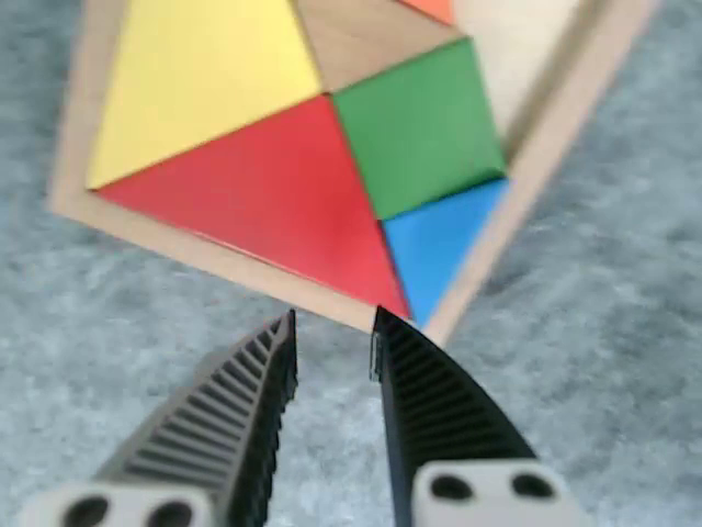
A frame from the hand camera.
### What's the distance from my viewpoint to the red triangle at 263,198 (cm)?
13.5 cm

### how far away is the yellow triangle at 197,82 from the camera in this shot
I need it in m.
0.123 m

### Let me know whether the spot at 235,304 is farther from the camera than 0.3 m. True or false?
False

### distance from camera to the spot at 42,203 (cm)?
14.8 cm

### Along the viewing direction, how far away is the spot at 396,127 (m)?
0.128 m

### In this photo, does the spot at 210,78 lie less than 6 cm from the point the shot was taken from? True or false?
False

